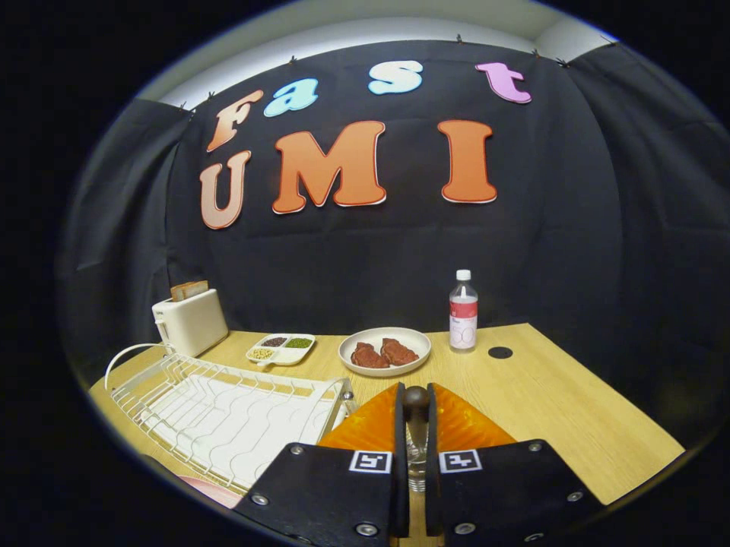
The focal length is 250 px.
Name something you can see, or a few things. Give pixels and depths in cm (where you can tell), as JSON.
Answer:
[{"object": "dish rack", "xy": [224, 414]}, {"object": "spoon", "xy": [417, 406], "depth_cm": 11.0}, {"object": "orange plate", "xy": [376, 429], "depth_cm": 8.8}]

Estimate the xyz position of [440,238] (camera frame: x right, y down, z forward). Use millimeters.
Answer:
(187, -102, 600)

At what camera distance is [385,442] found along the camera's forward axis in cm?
7.7

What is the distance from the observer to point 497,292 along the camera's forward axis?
1.926ft

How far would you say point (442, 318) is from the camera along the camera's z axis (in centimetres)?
62.9

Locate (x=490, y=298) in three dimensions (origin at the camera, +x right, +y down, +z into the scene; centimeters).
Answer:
(32.7, 7.4, 59.5)

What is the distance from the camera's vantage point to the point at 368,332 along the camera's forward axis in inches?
22.01

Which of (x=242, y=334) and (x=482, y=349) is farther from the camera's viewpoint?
(x=242, y=334)

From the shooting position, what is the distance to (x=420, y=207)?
59.9 centimetres

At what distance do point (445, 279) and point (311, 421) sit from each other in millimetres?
492

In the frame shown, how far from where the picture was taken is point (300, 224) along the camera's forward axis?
679mm

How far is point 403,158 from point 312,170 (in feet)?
0.835

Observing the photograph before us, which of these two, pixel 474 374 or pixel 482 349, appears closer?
pixel 474 374

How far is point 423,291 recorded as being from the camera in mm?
631

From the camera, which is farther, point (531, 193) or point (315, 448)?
point (531, 193)

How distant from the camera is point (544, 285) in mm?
551

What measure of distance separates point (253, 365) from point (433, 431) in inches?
19.36

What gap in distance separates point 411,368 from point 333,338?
26.1 cm
